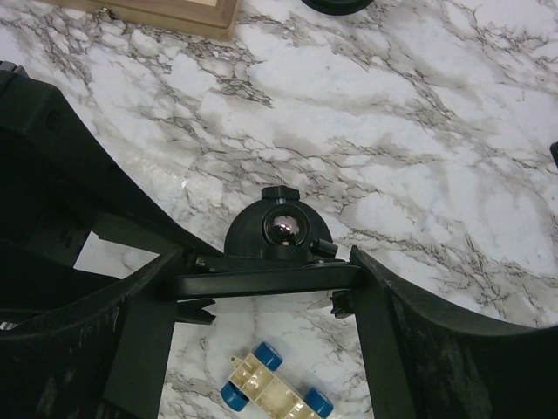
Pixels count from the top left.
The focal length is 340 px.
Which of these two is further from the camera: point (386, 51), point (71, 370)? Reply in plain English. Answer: Point (386, 51) is farther.
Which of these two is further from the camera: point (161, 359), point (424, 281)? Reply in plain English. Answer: Point (424, 281) is farther.
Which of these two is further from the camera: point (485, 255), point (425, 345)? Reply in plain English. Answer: Point (485, 255) is farther.
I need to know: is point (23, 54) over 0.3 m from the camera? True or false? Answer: true
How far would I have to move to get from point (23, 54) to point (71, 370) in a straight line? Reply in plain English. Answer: Estimated: 0.453 m.
